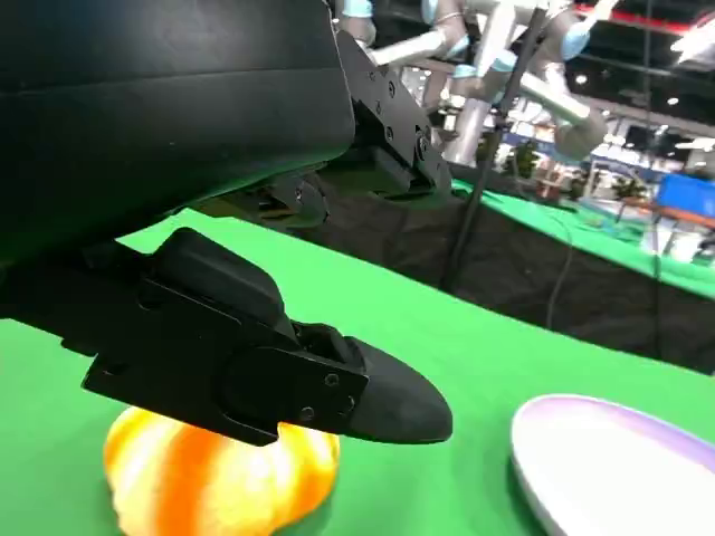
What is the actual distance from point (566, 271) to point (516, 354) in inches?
23.07

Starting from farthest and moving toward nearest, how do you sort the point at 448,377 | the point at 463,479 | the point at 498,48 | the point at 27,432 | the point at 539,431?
the point at 498,48 > the point at 448,377 > the point at 539,431 > the point at 463,479 > the point at 27,432

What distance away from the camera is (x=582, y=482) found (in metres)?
0.278

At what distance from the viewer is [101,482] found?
201 millimetres

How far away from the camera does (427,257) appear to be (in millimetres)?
1064

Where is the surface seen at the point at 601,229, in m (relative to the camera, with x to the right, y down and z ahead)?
(0.585, -0.100, 1.076)

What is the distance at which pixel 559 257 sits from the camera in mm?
965

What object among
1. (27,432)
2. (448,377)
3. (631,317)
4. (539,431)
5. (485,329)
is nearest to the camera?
(27,432)

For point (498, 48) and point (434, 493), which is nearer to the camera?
point (434, 493)

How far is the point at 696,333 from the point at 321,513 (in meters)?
1.013

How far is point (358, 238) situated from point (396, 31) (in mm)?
4773

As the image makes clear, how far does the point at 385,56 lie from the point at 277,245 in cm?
129.8

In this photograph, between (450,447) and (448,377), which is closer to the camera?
(450,447)

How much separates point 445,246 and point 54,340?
85.8 centimetres

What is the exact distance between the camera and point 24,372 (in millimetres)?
256

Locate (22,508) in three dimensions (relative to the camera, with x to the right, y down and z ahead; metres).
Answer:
(-0.142, 0.100, 0.182)

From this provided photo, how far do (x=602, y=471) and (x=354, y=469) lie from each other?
17.4 cm

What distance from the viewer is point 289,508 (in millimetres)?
185

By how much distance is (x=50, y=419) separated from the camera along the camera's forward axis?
0.752 ft

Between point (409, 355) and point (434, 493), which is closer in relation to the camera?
point (434, 493)

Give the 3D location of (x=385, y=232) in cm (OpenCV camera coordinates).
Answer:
(5.4, -9.1, 108.0)

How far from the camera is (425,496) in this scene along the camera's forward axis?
24.4 centimetres

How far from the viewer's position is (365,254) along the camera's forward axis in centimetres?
111.0
